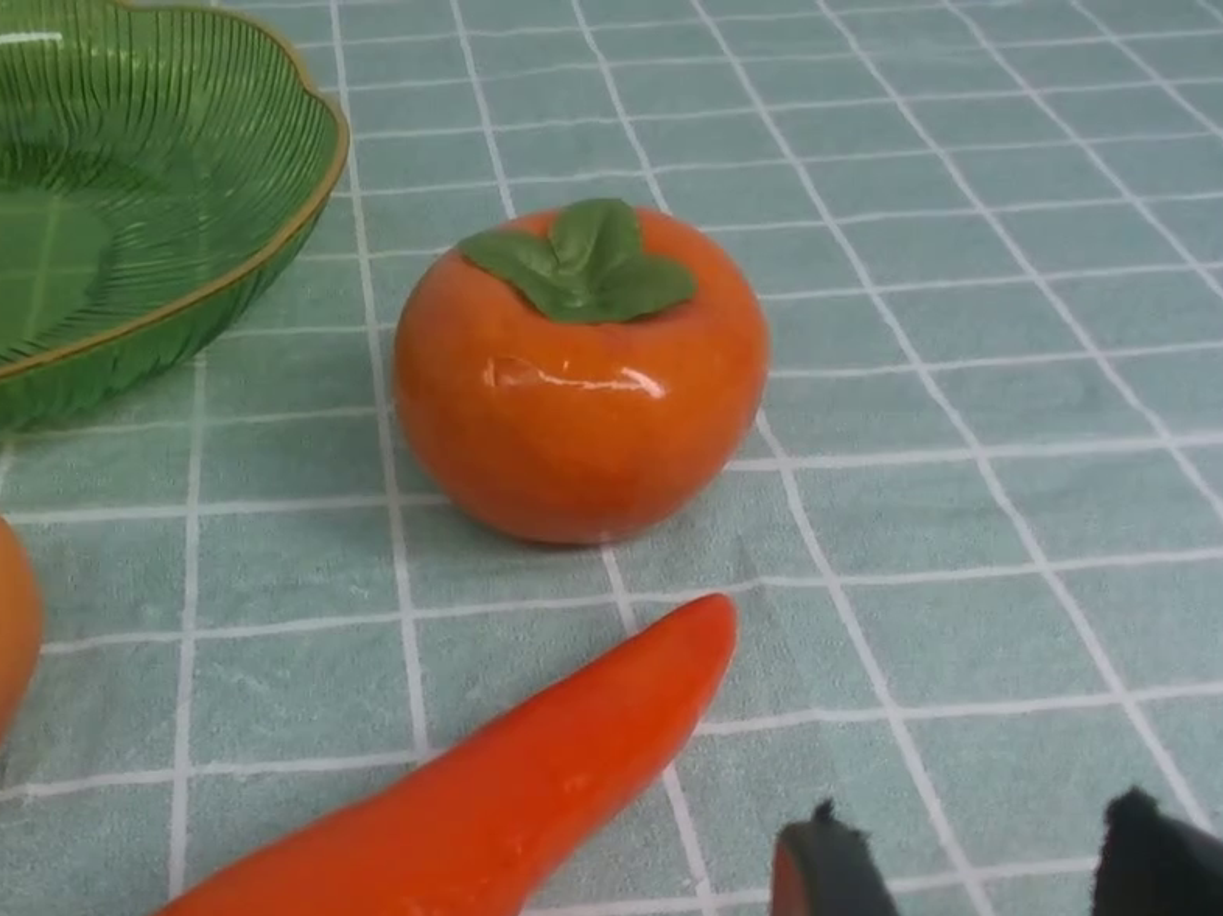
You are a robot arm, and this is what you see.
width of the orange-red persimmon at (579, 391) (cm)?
roughly 8.3 centimeters
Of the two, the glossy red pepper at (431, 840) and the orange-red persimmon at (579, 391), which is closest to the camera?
the glossy red pepper
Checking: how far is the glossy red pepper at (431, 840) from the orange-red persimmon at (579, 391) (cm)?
roughly 10.2 centimeters
